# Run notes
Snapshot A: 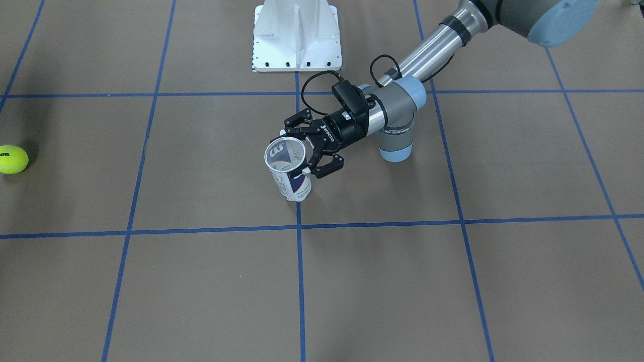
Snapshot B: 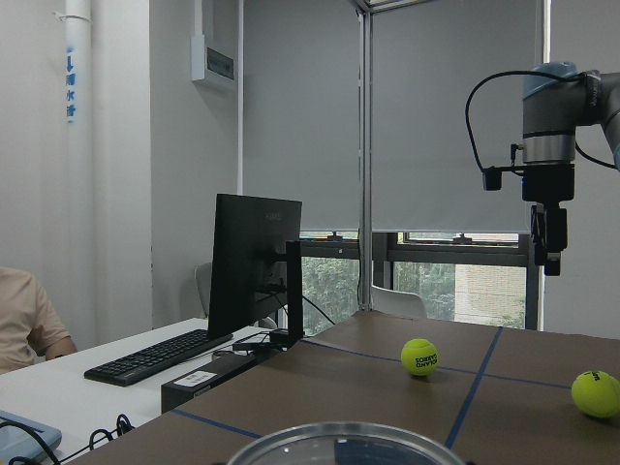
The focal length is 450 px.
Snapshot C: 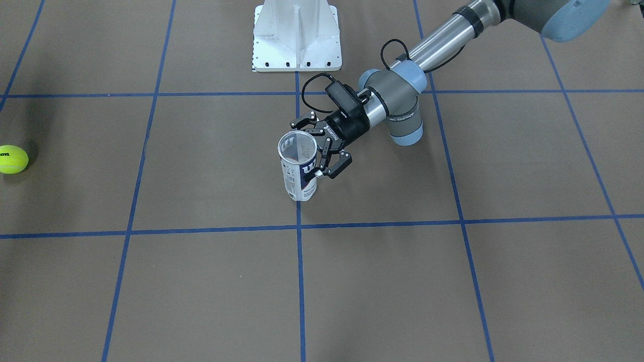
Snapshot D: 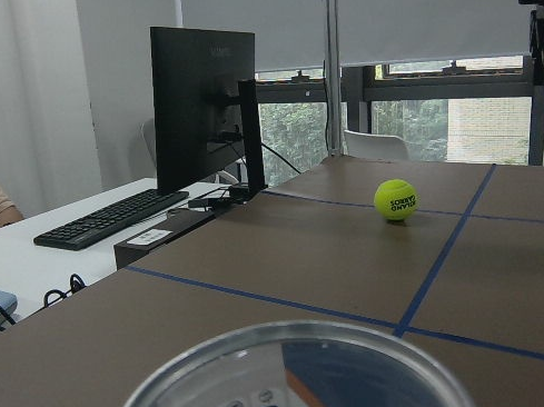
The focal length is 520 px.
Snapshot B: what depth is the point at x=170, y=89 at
The camera is separated from the point at x=170, y=89 by 6.9 feet.
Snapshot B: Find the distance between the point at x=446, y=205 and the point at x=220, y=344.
The real-world distance between the point at x=446, y=205 and the point at x=220, y=344 is approximately 4.3 feet.
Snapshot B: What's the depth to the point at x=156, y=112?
Seen from the camera, the point at x=156, y=112 lies at a depth of 6.7 feet.
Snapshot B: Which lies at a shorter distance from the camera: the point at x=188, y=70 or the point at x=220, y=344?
Looking at the point at x=188, y=70 and the point at x=220, y=344, what sits nearer the lens is the point at x=220, y=344.
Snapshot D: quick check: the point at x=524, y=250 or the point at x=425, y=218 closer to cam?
In the comparison between the point at x=524, y=250 and the point at x=425, y=218, the closer to the camera is the point at x=524, y=250.
